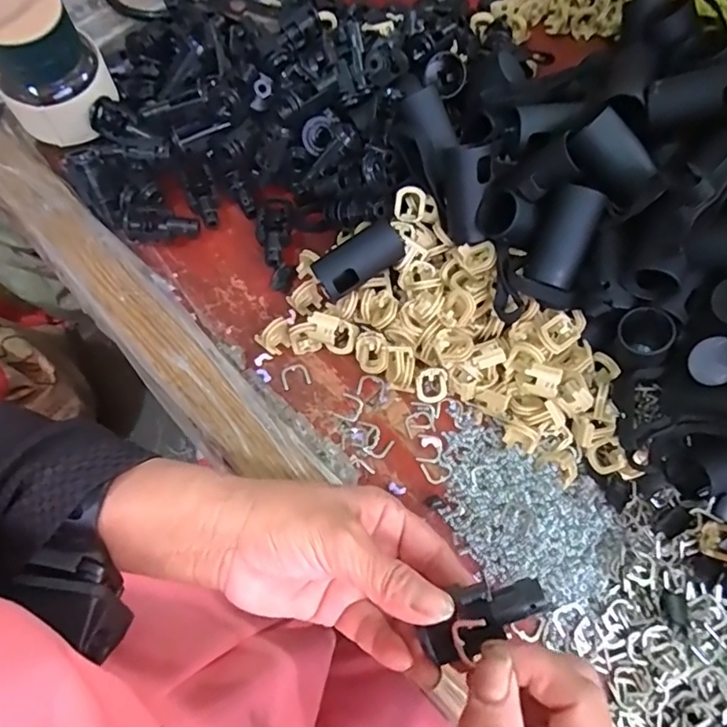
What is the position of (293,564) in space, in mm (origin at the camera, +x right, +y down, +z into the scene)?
(-29, 84, 220)

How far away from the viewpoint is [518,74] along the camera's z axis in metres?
0.385

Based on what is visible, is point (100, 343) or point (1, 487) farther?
point (100, 343)

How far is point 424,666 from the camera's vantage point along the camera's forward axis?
0.713 feet

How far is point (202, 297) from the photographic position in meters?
0.399

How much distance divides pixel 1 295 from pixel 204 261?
79.4 centimetres

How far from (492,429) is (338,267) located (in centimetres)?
15.2

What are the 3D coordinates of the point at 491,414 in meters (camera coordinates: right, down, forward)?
(0.086, 0.035, 0.358)

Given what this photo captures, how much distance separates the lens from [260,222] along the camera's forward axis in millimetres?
409

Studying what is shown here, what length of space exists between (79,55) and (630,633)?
52.4 cm

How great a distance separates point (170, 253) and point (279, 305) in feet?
0.315

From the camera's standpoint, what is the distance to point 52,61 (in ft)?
1.181

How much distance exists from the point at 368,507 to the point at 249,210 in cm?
26.7

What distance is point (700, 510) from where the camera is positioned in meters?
0.334

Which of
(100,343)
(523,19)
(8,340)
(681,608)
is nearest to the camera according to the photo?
(681,608)

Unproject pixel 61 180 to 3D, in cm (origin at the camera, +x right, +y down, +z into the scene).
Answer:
(-23.8, -14.4, 41.6)

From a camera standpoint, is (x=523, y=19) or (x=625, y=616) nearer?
(x=625, y=616)

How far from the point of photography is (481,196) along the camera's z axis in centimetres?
34.7

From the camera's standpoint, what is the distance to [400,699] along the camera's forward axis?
0.394 metres

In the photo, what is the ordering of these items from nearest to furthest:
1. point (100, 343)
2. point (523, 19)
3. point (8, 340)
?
point (523, 19) < point (8, 340) < point (100, 343)

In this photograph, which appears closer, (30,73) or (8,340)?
(30,73)

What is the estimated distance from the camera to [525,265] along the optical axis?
34.1cm

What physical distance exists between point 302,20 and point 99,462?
365 millimetres
